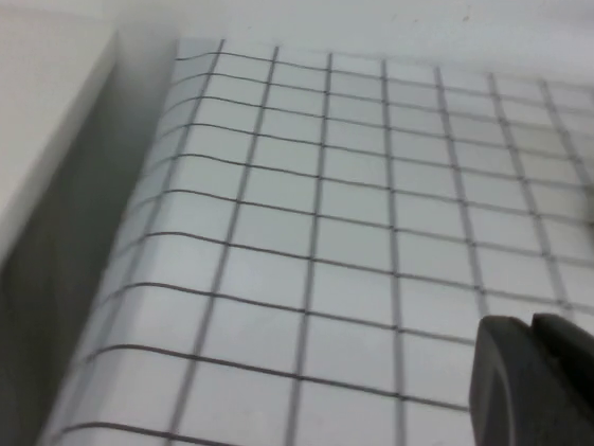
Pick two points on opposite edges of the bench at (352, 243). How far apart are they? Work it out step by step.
Actual size: about 30.8 cm
Endpoints: (114, 243), (592, 243)
Size in the image = 592 - 114 = 478 px
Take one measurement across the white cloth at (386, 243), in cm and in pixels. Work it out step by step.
Actual size: about 30.7 cm
Endpoints: (114, 243), (591, 243)
Size in the image = 591 - 114 = 477 px
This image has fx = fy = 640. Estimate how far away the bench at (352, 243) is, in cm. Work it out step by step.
Depth = focal length * actual size / size in the image = 640 * 30.8 / 478 = 41.2 cm
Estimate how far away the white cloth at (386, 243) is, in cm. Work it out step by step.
Depth = focal length * actual size / size in the image = 640 * 30.7 / 477 = 41.2 cm
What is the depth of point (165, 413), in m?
0.286
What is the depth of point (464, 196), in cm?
44.8
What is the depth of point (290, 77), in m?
0.549
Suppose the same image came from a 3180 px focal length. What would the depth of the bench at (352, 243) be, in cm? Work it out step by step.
Depth = focal length * actual size / size in the image = 3180 * 30.8 / 478 = 204.9 cm
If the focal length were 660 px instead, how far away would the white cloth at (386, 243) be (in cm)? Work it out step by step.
Depth = focal length * actual size / size in the image = 660 * 30.7 / 477 = 42.5 cm
